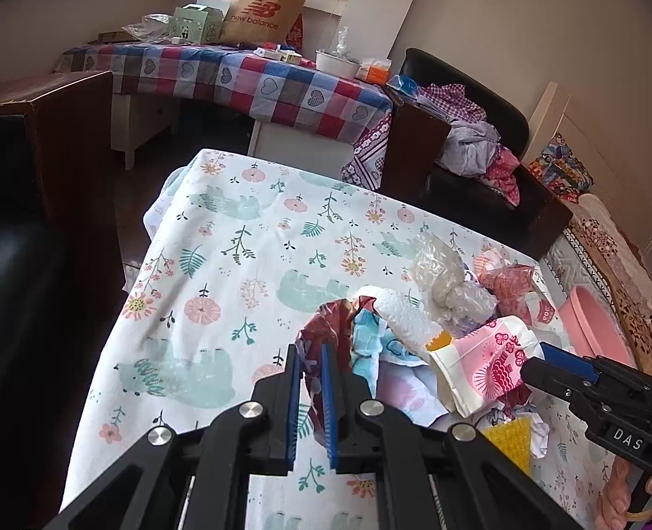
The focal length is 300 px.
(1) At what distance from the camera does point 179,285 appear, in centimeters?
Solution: 17.6
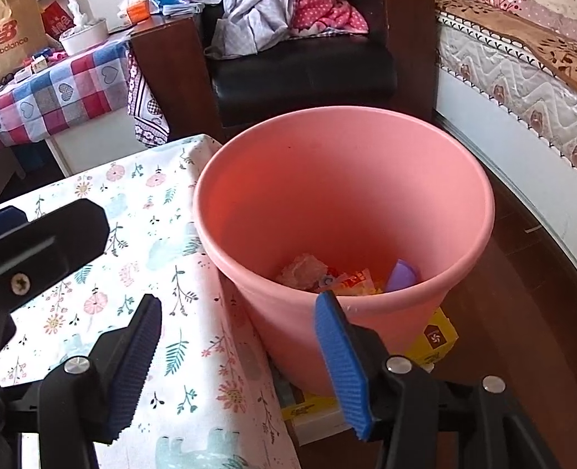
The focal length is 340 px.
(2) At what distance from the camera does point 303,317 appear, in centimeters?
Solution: 18.9
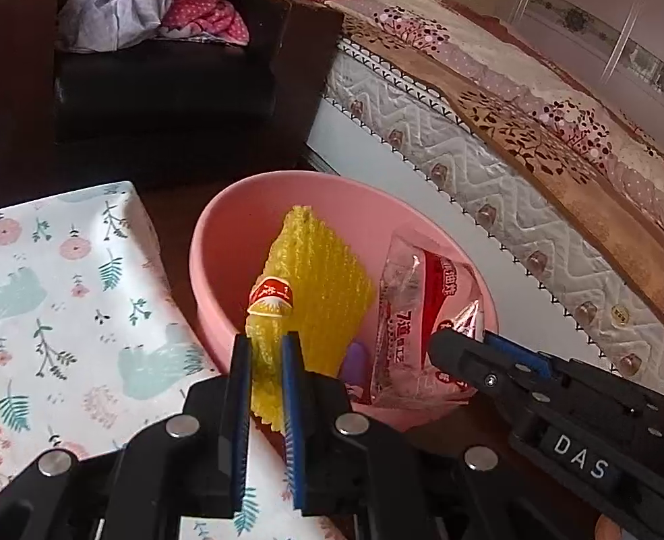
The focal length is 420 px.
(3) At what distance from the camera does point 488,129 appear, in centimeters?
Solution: 80.8
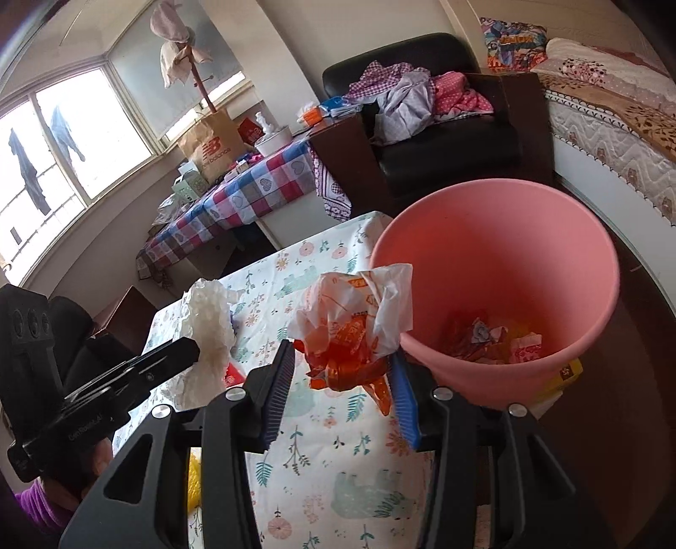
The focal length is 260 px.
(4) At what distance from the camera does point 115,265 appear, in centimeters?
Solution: 111.8
